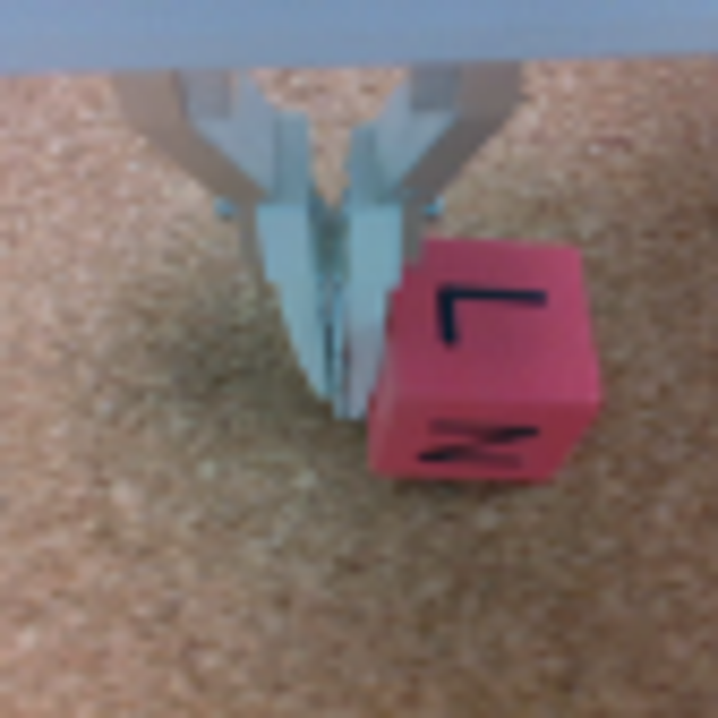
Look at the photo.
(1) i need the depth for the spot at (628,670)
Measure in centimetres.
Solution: Close to 16.1 cm.
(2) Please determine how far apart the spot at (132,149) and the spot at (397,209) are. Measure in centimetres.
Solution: Looks like 11.7 cm.
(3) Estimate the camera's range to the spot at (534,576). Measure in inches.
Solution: 6.7 in.
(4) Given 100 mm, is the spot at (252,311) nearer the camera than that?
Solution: no
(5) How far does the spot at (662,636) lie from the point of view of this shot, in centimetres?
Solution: Roughly 16.3 cm.
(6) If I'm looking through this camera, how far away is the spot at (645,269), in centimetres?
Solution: Approximately 20.2 cm.
